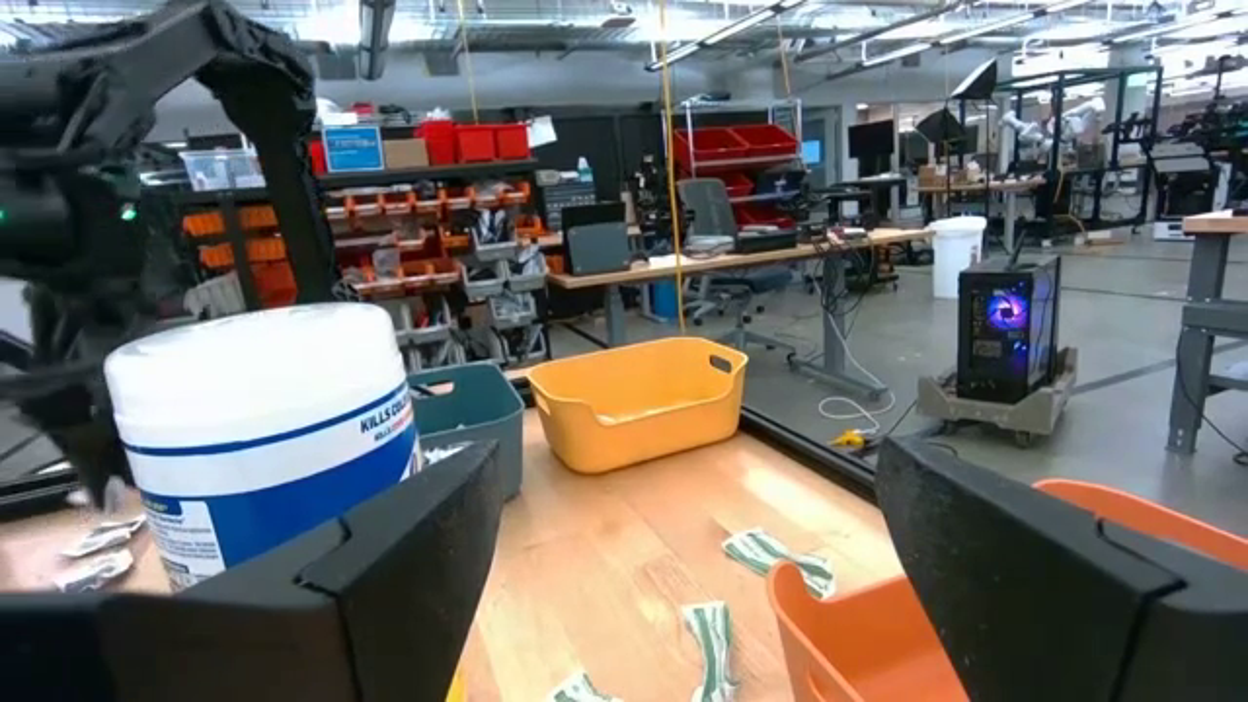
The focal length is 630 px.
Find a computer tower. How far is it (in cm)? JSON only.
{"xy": [1007, 295], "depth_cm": 224.9}
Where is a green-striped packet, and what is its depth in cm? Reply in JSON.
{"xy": [751, 546], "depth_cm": 44.0}
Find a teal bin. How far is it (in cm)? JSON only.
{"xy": [470, 410], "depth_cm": 67.9}
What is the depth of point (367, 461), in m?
0.238
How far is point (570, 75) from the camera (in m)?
4.930
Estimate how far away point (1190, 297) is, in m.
1.978
